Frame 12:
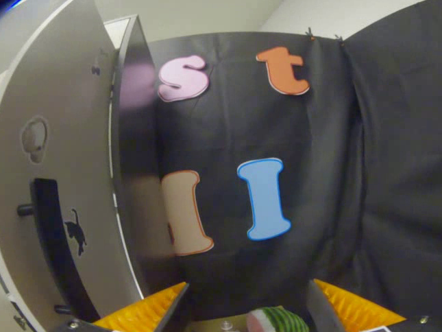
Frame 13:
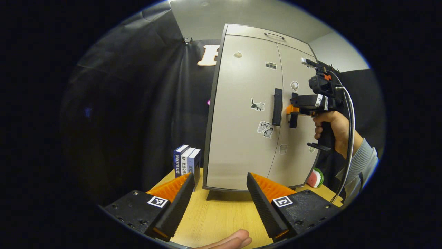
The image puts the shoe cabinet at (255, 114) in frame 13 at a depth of 14.1 inches.
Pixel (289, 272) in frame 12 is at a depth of 27.8 inches.
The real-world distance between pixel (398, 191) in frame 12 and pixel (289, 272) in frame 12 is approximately 20.8 inches.
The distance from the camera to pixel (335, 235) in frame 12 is 28.0 inches.
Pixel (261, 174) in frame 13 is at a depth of 14.9 inches.
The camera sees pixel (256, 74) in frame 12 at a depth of 30.3 inches.
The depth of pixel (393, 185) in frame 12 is 23.1 inches.
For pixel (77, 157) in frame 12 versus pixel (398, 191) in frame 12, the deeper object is pixel (398, 191) in frame 12.
